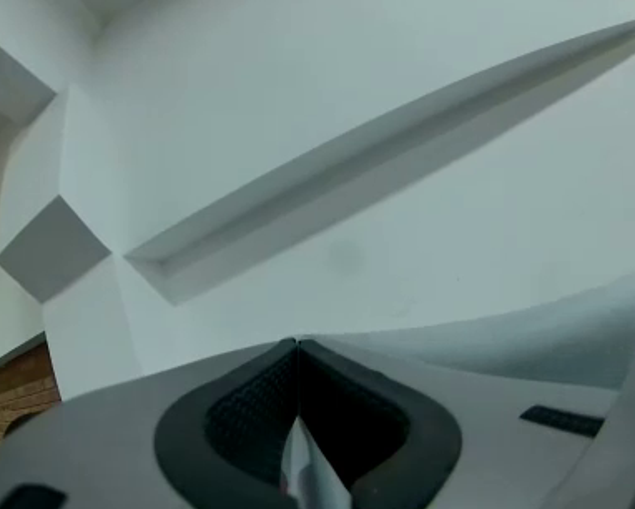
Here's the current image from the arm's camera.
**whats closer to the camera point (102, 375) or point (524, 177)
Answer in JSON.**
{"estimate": "point (102, 375)"}

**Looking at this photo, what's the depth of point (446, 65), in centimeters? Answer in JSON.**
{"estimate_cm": 54.3}

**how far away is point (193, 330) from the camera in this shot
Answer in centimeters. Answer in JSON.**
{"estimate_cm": 65.5}

